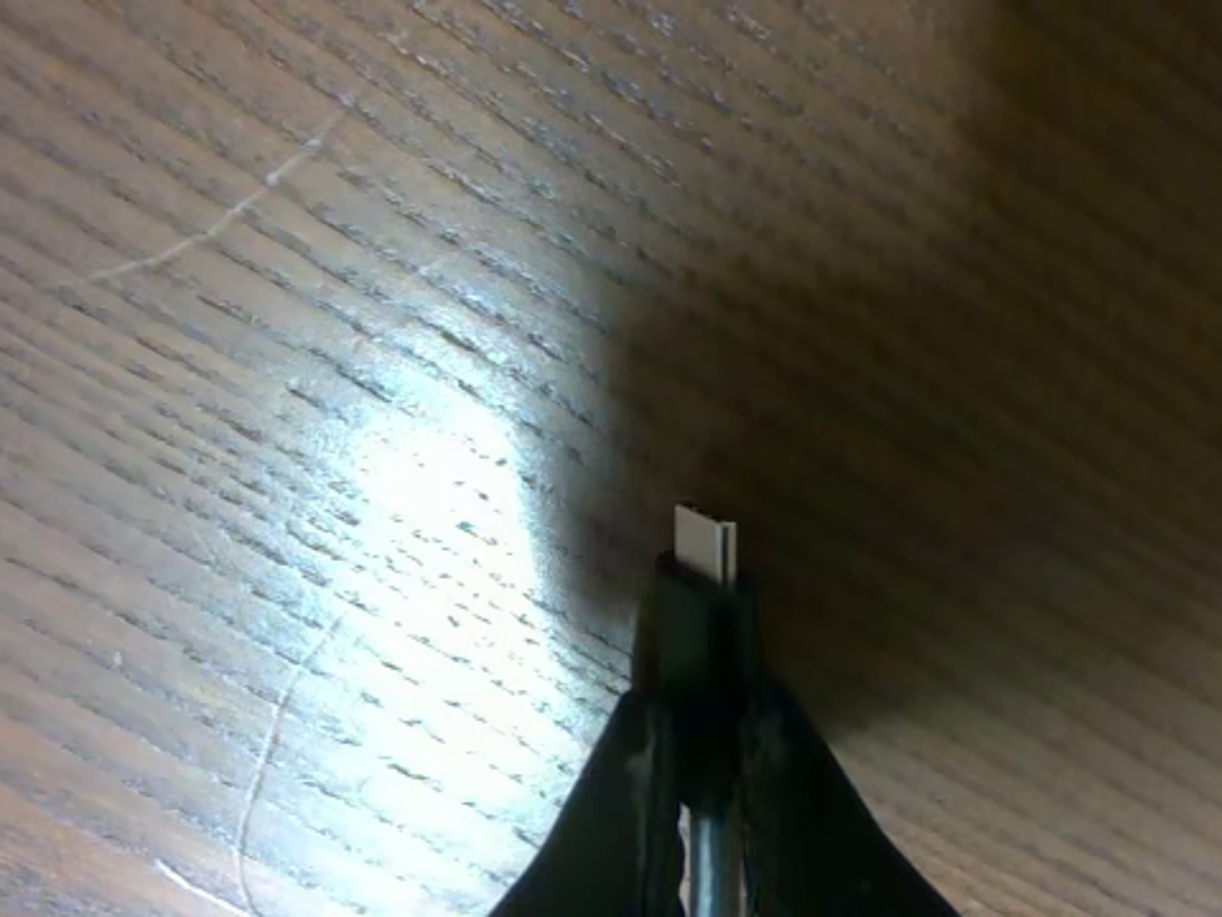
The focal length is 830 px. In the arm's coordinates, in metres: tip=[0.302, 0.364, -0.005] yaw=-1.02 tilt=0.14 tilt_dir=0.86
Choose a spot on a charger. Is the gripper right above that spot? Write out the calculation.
Charger: at (696, 612)
Where the gripper would land: (682, 737)
Error right in the picture ~ 0.001 m
Error up in the picture ~ 0.019 m
Picture right, in the arm's axes = (cos(yaw), sin(yaw)) = (cos(-1.02), sin(-1.02)) = (0.523, -0.852)
Picture up, in the arm's axes = (-sin(yaw), cos(yaw)) = (0.852, 0.523)
Move = error right * picture right + error up * picture up = 0.001 * (0.523, -0.852) + 0.019 * (0.852, 0.523) = (0.017, 0.009) m
Target = tip + move = (0.302, 0.364) + (0.017, 0.009) = (0.319, 0.373) m
Length of the move = sqrt(0.017**2 + 0.009**2) = 0.019 m
Lined up (within 0.02 m)? 0.019 < 0.02, so yes
